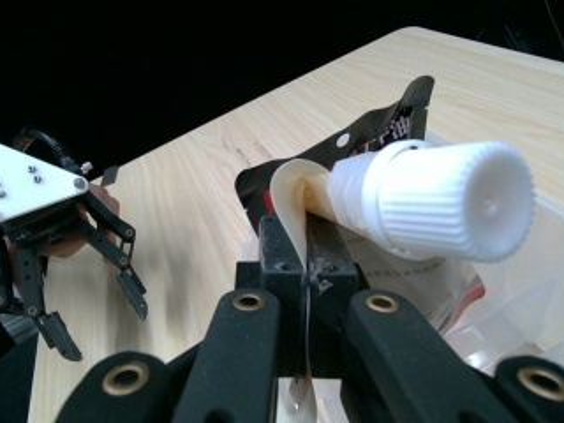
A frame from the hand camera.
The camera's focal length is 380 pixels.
foreground pick, the point at (x=536, y=330) vs the point at (x=92, y=201) ... The point at (x=536, y=330).
depth of the point at (x=411, y=66) ... 514 mm.
camera range to the point at (x=415, y=383) ... 52 mm.
closer one (the point at (x=559, y=23), the point at (x=177, y=374)) ... The point at (x=177, y=374).
